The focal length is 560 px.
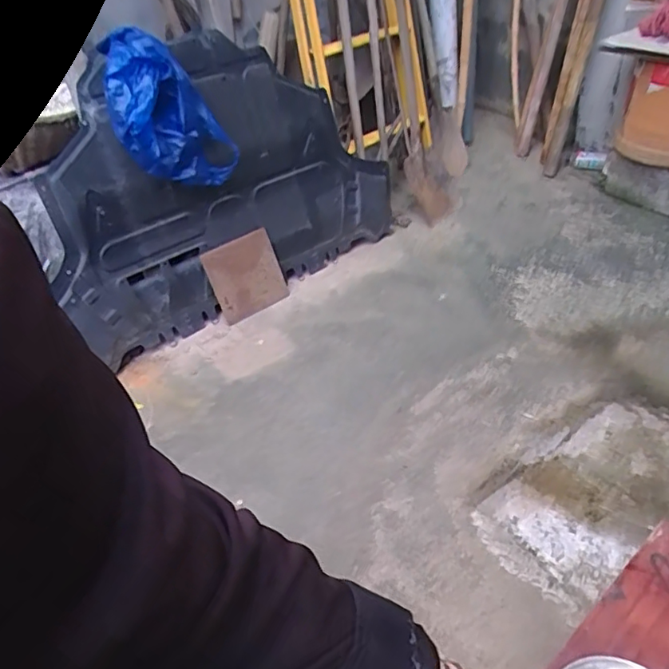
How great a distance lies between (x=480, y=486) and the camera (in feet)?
3.93

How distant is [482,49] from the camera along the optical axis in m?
2.03

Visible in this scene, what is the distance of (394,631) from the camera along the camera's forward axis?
0.38m

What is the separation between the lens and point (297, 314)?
157.0cm

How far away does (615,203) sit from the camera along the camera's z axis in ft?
6.01

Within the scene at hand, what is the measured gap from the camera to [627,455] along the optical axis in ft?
4.08

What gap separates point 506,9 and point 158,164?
49.22 inches

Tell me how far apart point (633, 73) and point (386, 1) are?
0.70 m

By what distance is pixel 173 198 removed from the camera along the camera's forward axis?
141.8 cm

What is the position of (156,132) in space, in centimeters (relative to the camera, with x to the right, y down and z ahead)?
(-41.7, -47.5, 130.5)

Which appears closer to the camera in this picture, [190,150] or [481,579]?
[481,579]

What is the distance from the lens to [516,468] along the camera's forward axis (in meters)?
1.23

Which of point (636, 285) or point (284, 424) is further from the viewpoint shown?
point (636, 285)

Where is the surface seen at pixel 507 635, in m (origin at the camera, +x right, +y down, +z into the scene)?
(0.296, 0.514, 0.951)

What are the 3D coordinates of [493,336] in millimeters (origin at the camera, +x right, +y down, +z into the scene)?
(428, 5, 1493)

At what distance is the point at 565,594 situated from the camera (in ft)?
3.33

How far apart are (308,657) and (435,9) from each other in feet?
6.08

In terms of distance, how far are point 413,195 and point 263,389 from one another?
0.89 metres

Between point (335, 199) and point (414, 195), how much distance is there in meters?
0.33

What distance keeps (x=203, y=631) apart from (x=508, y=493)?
104.9cm

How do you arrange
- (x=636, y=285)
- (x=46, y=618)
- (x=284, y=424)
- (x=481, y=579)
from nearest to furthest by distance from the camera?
(x=46, y=618) < (x=481, y=579) < (x=284, y=424) < (x=636, y=285)

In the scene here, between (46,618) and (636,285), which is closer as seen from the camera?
(46,618)

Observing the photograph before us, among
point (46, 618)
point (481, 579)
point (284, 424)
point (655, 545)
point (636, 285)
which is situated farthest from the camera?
point (636, 285)
